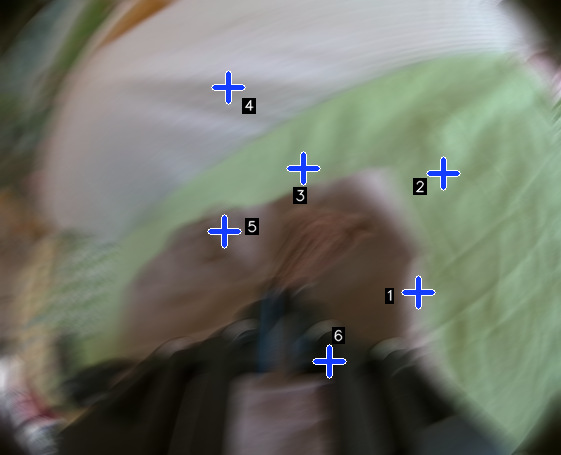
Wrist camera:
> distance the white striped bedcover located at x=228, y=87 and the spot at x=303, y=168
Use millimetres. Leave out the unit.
179
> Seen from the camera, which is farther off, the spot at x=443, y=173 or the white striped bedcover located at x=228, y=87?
white striped bedcover located at x=228, y=87
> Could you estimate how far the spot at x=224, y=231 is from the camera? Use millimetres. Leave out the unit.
292
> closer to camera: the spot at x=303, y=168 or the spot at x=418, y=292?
spot at x=418, y=292
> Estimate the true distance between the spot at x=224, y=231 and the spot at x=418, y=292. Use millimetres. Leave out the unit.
243
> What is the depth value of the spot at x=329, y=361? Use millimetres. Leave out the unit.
62
